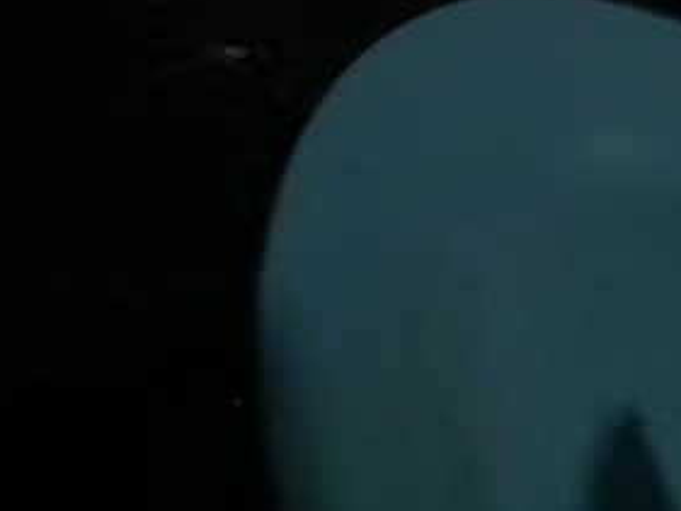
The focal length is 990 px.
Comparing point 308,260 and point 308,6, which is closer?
point 308,260

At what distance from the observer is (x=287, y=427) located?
107mm

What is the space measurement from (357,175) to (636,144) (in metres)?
0.08

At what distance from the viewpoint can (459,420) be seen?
0.13m

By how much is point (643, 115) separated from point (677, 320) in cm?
4.4

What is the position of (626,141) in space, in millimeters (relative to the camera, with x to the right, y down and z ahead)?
(56, -22, 186)

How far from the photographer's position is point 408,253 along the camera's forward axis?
0.450 ft

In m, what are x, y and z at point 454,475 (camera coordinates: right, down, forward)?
(0.014, 0.028, 0.124)

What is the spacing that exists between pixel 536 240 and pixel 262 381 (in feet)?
0.22

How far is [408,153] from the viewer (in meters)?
0.14

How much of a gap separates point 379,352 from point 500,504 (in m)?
0.03

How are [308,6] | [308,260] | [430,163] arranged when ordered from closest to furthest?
[308,260], [430,163], [308,6]

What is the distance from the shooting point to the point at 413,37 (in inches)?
6.03

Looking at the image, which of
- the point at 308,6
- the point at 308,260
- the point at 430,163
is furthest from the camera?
the point at 308,6

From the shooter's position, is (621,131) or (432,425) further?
(621,131)

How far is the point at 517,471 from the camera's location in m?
0.14

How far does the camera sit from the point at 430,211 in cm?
14.5

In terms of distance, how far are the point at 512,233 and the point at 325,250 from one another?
0.149ft

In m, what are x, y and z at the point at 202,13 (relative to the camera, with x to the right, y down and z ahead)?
(-0.023, -0.041, 0.167)

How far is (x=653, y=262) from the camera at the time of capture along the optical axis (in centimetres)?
17.6

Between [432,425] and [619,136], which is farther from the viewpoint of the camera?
[619,136]

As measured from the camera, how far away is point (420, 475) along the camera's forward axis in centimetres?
11.7
